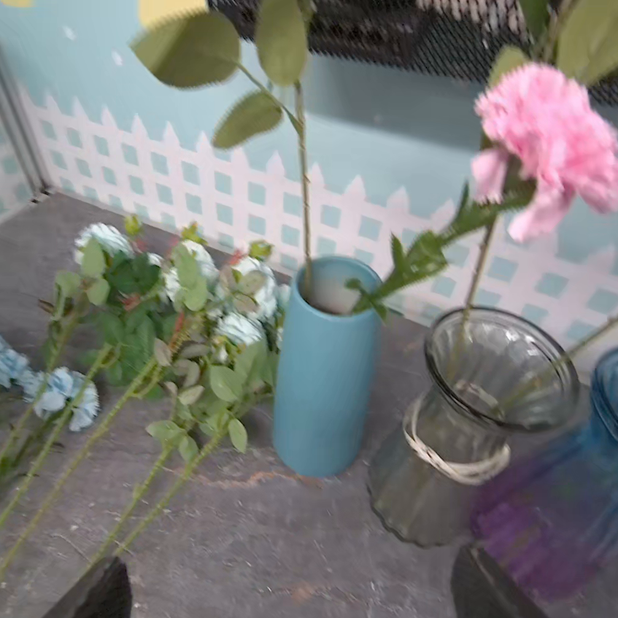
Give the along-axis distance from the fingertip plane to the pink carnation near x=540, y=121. 12.1 cm.
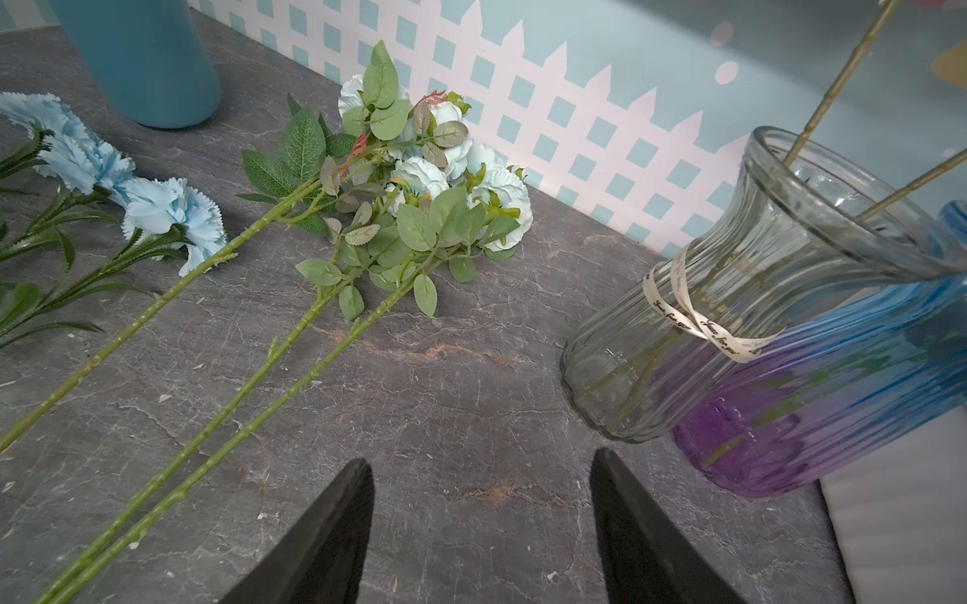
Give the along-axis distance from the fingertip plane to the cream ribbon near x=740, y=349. 10.4 cm.
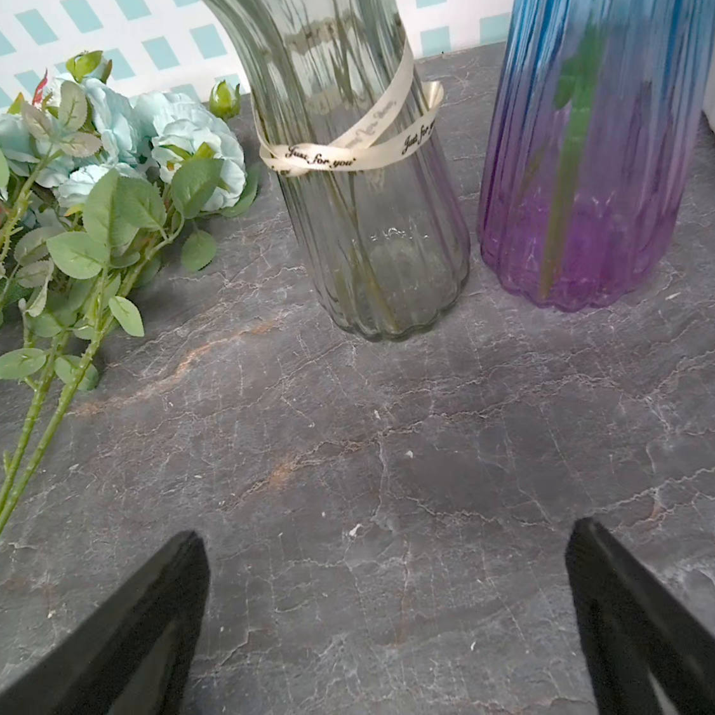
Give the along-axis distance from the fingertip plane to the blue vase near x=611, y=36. 11.7 cm.
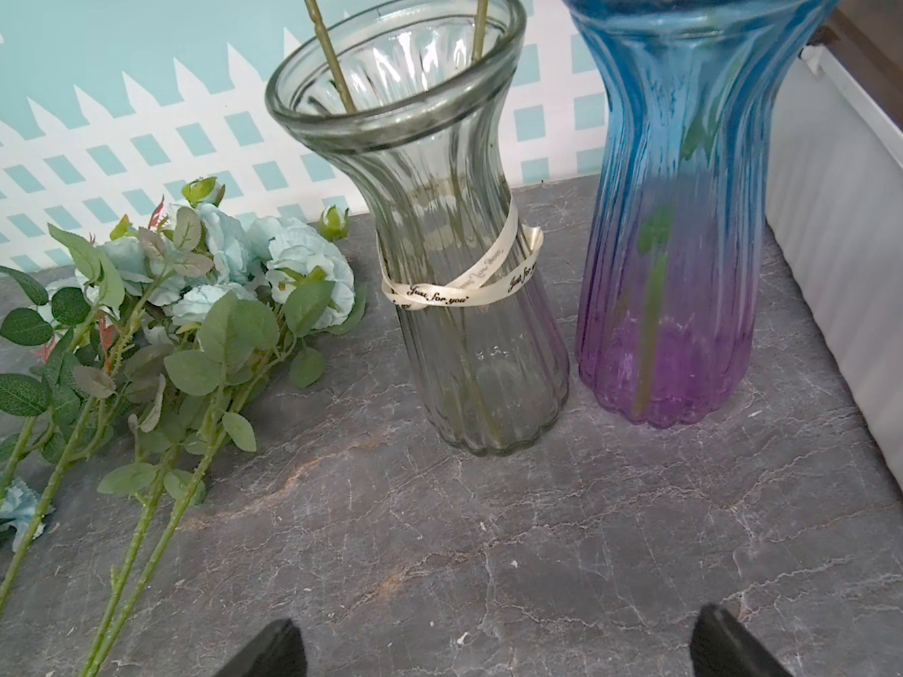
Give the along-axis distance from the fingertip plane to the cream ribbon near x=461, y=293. 14.7 cm.
